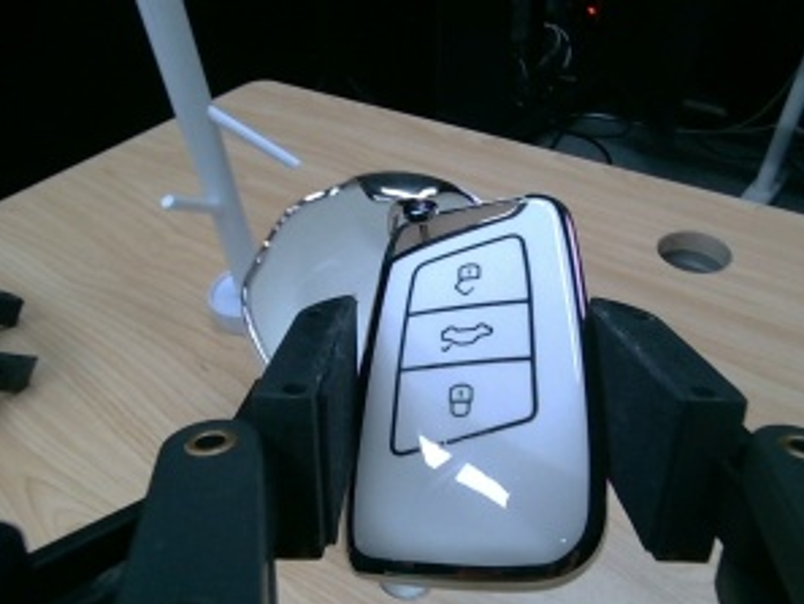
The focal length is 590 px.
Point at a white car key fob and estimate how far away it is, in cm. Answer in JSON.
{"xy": [477, 480], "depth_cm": 8.9}
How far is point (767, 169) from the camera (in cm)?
150.0
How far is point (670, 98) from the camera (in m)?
1.462
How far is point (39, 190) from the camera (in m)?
0.541
